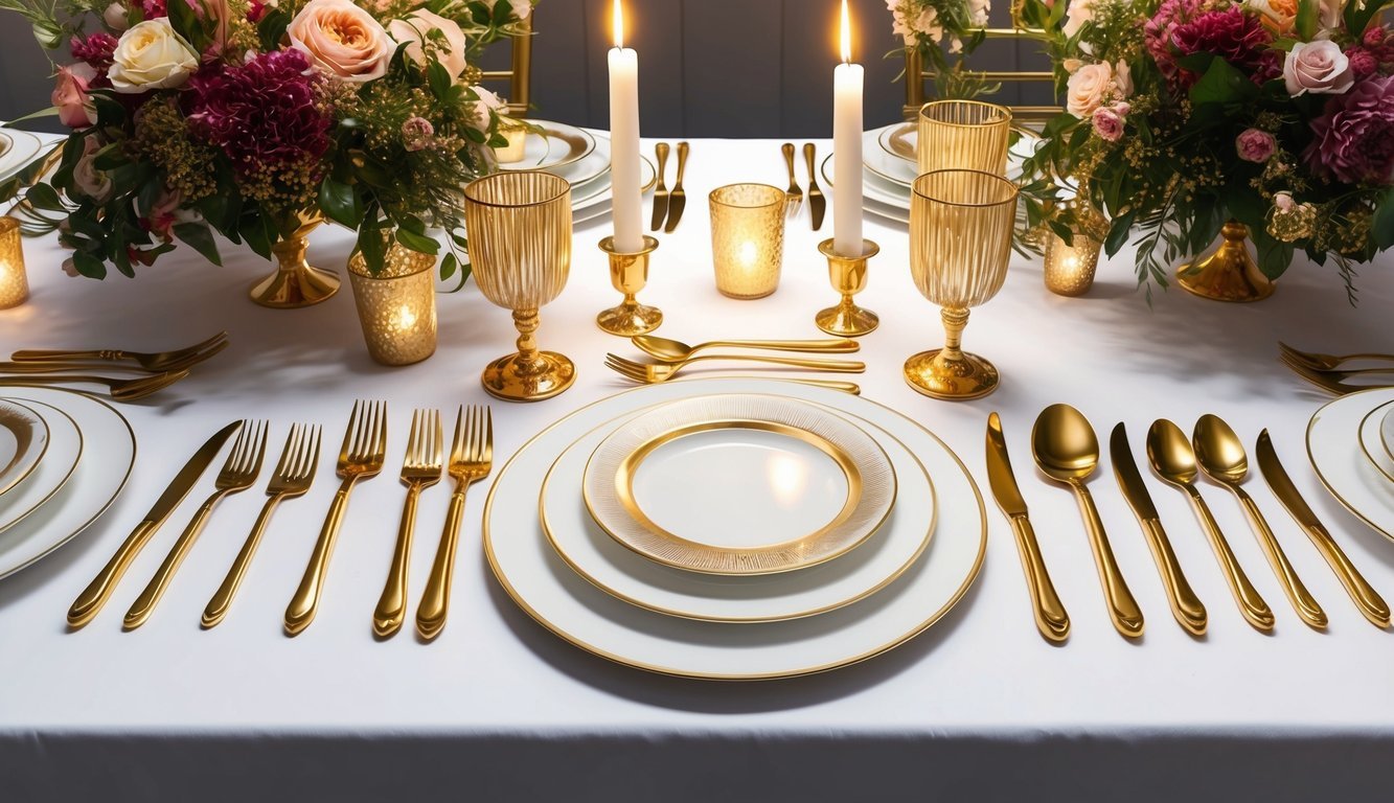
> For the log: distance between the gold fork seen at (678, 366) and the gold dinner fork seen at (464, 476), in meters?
0.222 meters
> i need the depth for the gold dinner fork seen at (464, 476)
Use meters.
1.086 meters
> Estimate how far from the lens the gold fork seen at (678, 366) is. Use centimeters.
124.0 centimeters
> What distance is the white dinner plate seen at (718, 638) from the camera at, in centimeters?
92.4 centimeters
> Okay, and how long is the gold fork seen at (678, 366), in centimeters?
19.4 centimeters
